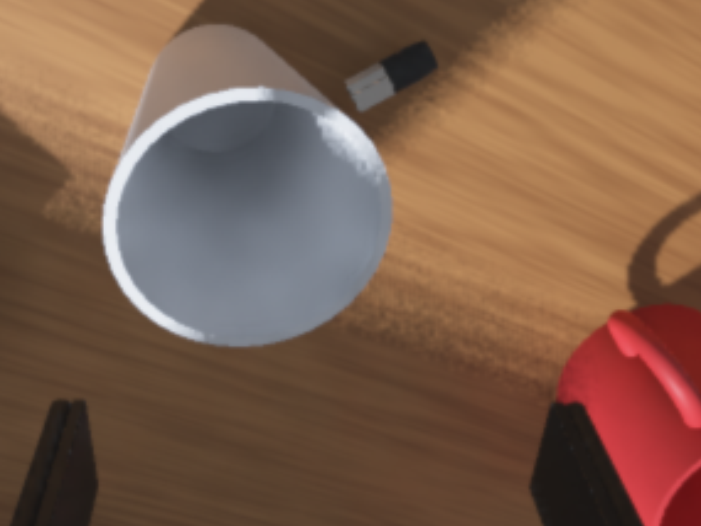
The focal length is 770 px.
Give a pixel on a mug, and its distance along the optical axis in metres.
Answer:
(665, 443), 0.336 metres

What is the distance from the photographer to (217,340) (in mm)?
208

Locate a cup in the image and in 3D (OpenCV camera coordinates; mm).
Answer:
(242, 195), at (-39, -24, 268)

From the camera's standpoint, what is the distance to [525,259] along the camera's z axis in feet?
1.178

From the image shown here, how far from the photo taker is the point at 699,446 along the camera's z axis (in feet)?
1.067

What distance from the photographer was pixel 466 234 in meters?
0.345

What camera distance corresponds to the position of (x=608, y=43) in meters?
0.314

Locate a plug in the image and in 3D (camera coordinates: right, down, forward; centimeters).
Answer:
(392,74), at (1.4, -7.0, 28.5)

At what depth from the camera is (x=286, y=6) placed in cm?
27.5
